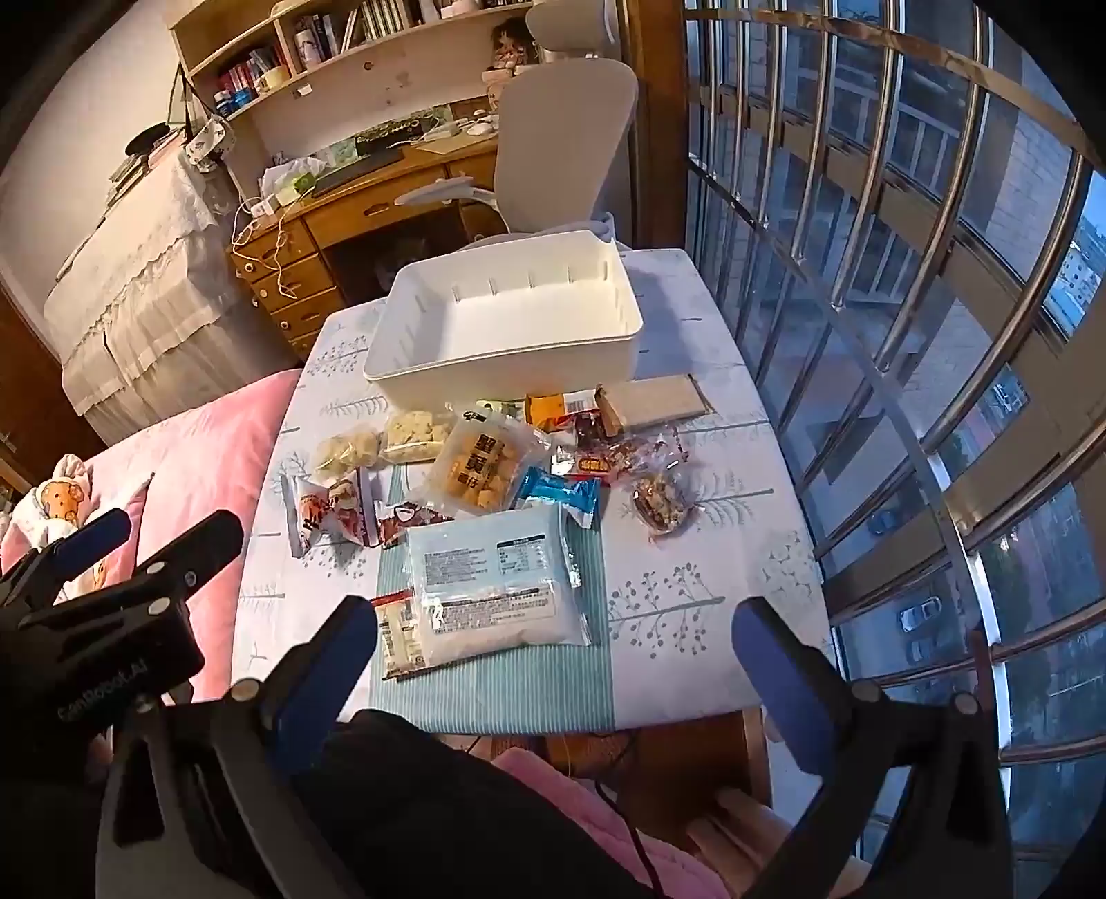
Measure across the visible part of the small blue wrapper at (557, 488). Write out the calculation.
Actual size ≈ 8.0 cm
Edge pixels: (524, 474), (599, 506)
Apparent size = sqrt((599 - 524)^2 + (506 - 474)^2) = 82 px
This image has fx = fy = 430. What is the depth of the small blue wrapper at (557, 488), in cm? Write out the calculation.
Distance = focal length * actual size / apparent size = 430 * 8.0 / 82 = 42.0 cm
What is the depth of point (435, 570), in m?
0.37
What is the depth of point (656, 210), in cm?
87.6
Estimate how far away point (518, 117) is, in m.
0.77
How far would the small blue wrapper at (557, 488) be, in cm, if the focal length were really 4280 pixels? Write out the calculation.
Distance = focal length * actual size / apparent size = 4280 * 8.0 / 82 = 417.6 cm
